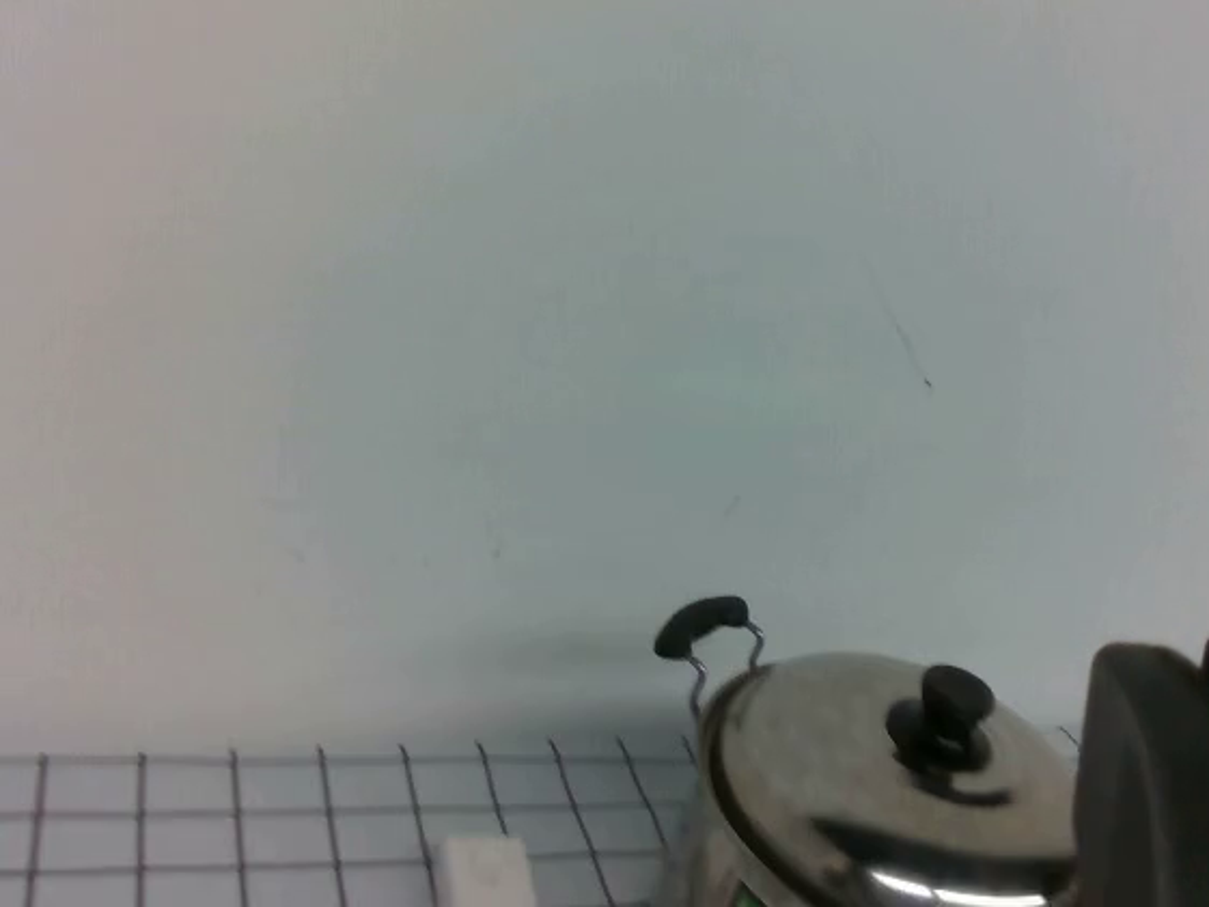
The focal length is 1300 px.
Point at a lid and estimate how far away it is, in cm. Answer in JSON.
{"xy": [878, 772], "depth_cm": 58.0}
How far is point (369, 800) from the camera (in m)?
0.745
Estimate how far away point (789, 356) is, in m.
0.752
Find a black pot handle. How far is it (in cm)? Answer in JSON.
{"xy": [701, 617], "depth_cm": 75.6}
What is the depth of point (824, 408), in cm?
77.5
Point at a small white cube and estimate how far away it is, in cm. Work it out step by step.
Location: (485, 873)
Endpoints: (442, 871), (529, 871)
Apparent span = 529 − 442 = 87 px
Physical span ≈ 4.5 cm
Depth = focal length × physical span / apparent span = 1300 × 4.5 / 87 = 67.2 cm
